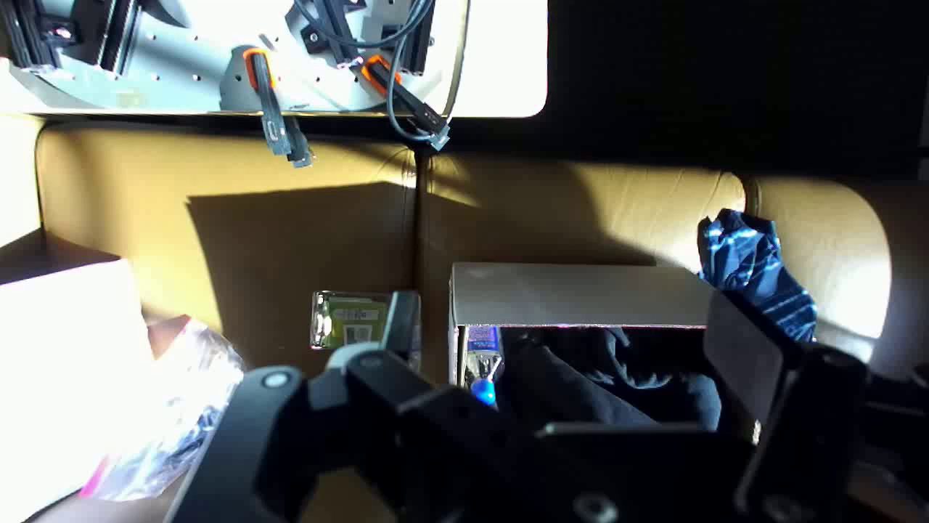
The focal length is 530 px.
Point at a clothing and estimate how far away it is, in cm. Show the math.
Position in the image: (737, 238)
Endpoints: (699, 225), (813, 301)
Span in pixels = sqrt((813 - 699)^2 + (301 - 225)^2) = 137 px
True span: about 23.8 cm
Depth = focal length * true span / span in pixels = 530 * 23.8 / 137 = 92.1 cm
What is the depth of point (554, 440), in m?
0.093
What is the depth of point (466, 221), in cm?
88.7
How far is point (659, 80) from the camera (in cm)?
119.2
